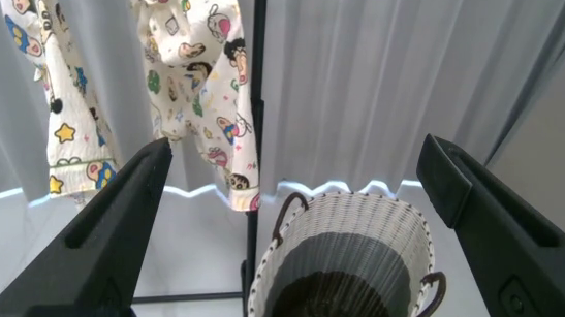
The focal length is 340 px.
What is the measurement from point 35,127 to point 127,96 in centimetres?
40.4

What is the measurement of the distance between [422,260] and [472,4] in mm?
967

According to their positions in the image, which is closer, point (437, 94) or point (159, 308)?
point (159, 308)

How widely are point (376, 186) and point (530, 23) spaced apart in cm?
87.5

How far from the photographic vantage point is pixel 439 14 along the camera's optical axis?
1.21 meters

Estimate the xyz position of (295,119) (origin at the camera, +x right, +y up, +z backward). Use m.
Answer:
(0.051, 0.157, -1.334)

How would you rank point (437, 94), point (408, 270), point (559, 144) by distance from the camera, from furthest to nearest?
1. point (437, 94)
2. point (559, 144)
3. point (408, 270)

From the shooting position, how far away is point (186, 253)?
1.20 m

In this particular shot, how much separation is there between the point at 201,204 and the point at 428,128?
40.88 inches

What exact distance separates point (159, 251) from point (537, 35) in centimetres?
159.8

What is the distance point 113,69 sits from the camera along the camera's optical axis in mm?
1140

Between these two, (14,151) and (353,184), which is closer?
(14,151)

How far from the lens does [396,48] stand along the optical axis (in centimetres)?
125.0

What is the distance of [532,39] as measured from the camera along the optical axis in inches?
49.92

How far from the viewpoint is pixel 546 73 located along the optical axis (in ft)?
4.18

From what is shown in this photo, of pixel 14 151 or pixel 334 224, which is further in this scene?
pixel 14 151

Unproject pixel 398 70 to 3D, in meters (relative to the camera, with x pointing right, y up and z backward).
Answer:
(0.447, 0.341, -1.308)

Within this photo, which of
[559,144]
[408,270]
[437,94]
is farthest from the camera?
[437,94]

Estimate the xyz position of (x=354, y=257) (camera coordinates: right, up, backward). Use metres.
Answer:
(0.215, -0.297, -1.014)

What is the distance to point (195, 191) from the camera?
145.2 cm

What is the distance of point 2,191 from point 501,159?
203.8 centimetres

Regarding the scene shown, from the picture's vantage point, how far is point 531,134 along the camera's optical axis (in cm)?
123.0

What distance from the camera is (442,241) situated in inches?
55.14
